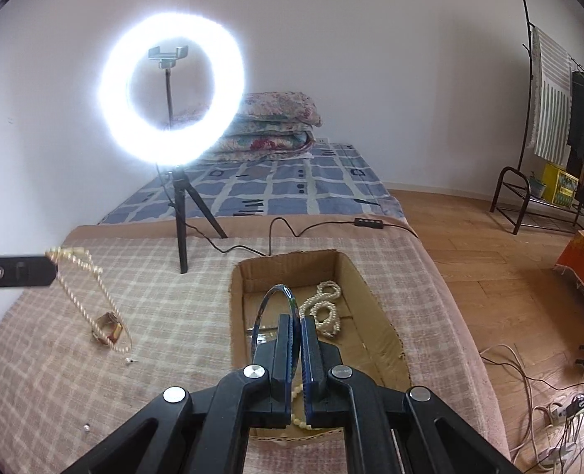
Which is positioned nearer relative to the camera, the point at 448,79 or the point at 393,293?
the point at 393,293

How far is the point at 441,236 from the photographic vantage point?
3.853ft

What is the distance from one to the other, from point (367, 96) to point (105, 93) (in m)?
1.478

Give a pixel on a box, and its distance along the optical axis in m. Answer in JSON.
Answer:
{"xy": [359, 339], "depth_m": 0.317}

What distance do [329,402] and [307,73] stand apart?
5.417 feet

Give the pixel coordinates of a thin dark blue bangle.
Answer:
(277, 298)

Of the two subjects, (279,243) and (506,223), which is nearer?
(279,243)

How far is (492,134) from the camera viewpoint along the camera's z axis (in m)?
1.356

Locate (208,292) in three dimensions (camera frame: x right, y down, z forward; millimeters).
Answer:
(-141, 93, 409)

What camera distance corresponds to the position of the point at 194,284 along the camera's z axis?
0.422 m

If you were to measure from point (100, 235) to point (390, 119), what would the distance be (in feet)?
5.400

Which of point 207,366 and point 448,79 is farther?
point 448,79

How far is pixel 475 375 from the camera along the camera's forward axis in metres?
0.242

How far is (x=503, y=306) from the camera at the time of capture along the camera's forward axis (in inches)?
28.77

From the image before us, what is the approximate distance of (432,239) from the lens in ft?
3.788

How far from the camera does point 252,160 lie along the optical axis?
116.5 cm

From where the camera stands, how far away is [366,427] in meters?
0.048

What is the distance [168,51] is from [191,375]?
474 mm

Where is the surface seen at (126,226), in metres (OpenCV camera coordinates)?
(-0.472, -0.038, 0.622)
